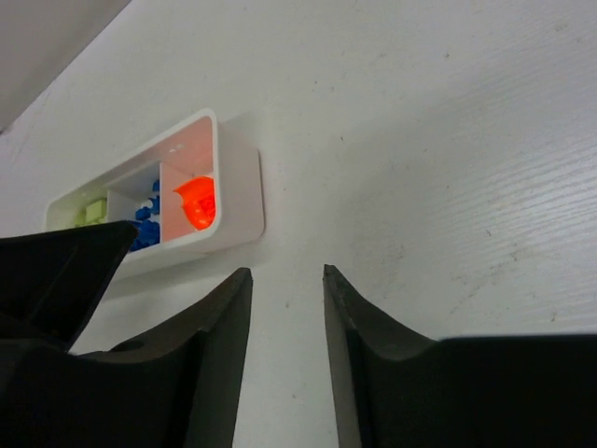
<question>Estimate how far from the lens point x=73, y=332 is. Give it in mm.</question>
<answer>186</answer>
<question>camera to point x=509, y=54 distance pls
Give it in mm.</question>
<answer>218</answer>
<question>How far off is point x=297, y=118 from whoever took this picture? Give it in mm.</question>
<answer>301</answer>
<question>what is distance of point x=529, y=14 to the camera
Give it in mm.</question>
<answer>215</answer>
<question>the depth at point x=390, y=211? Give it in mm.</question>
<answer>243</answer>
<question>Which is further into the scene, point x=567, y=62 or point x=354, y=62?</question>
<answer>point x=354, y=62</answer>
